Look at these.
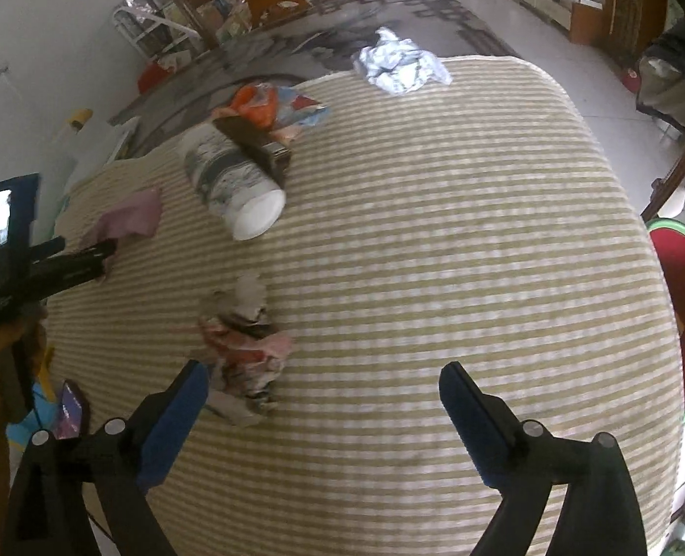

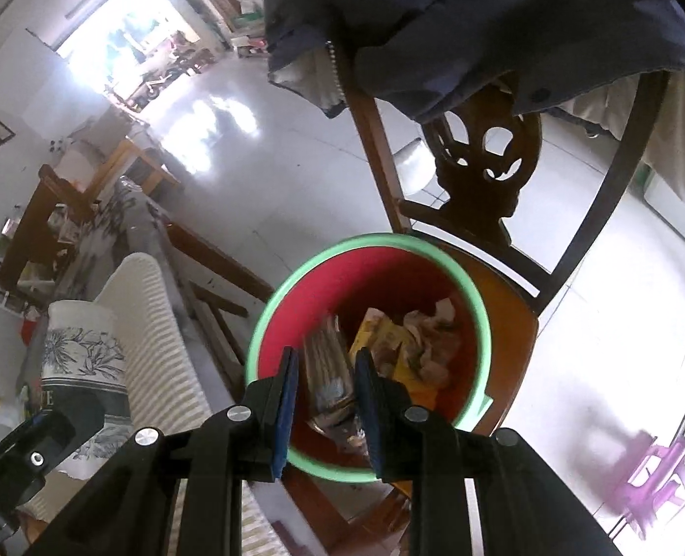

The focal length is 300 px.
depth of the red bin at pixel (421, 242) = 28.6 cm
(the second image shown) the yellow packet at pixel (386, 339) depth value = 36.6 cm
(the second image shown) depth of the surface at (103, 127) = 214.4 cm
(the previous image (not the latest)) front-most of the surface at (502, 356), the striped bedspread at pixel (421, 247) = the surface at (502, 356)
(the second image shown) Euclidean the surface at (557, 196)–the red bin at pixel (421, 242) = 96.2 cm
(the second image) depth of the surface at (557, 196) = 87.3 cm
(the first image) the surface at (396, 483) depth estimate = 15.0 cm
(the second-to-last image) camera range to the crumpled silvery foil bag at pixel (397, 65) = 21.7 cm
